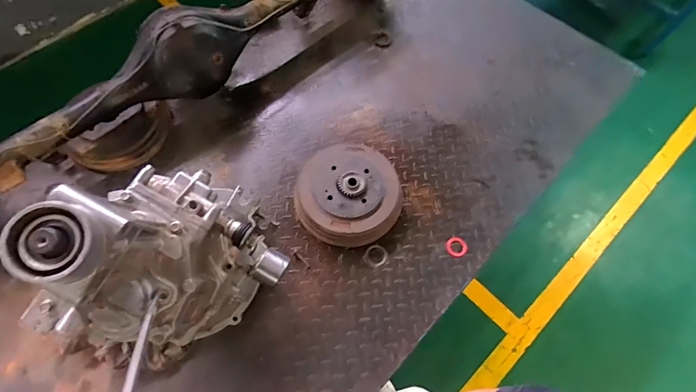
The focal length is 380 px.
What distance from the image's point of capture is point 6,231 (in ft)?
1.109

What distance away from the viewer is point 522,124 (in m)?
1.066

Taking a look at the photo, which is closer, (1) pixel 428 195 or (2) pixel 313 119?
(1) pixel 428 195

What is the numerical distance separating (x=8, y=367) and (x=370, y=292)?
75.6 cm

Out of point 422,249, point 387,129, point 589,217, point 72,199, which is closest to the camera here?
point 72,199

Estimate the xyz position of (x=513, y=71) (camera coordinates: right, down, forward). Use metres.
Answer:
(0.530, -0.398, 1.210)

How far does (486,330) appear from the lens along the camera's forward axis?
1458 millimetres

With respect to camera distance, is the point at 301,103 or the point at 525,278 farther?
the point at 525,278

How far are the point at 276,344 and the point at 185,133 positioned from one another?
2.079 ft

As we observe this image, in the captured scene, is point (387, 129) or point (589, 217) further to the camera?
point (589, 217)

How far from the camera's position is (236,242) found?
566 mm

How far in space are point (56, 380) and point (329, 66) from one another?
3.312ft

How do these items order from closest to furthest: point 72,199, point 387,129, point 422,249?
point 72,199 < point 422,249 < point 387,129

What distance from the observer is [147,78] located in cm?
90.1

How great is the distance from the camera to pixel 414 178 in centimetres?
99.8

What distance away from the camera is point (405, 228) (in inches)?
36.70

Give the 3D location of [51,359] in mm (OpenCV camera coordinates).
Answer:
(-608, 336, 774)

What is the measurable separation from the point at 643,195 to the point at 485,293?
34.03 inches

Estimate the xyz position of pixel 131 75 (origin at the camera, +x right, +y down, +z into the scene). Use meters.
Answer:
(-0.520, -0.289, 0.905)

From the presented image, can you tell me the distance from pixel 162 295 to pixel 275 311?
393mm

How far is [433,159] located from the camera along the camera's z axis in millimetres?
1012

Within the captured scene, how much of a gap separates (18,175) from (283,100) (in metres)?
0.656

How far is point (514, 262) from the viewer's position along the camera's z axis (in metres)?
1.693
